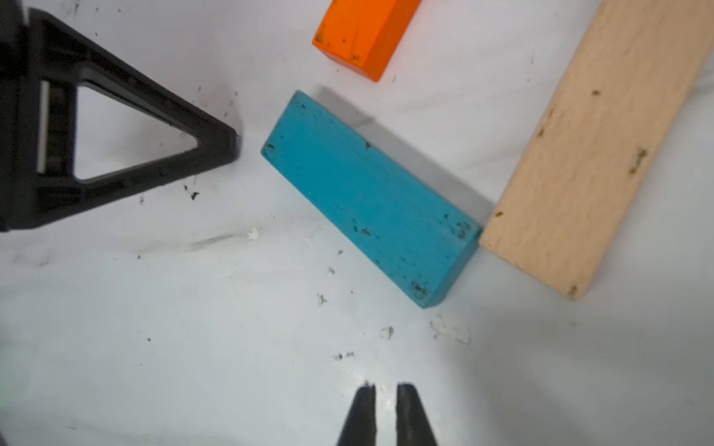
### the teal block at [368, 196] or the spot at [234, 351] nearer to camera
teal block at [368, 196]

